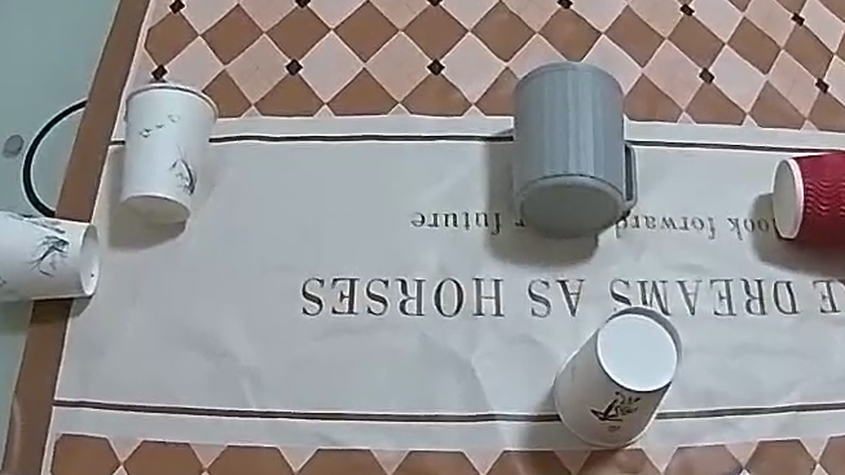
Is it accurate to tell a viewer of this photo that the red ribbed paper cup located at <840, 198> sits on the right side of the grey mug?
yes

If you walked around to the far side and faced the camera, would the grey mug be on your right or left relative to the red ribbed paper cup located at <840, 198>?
right

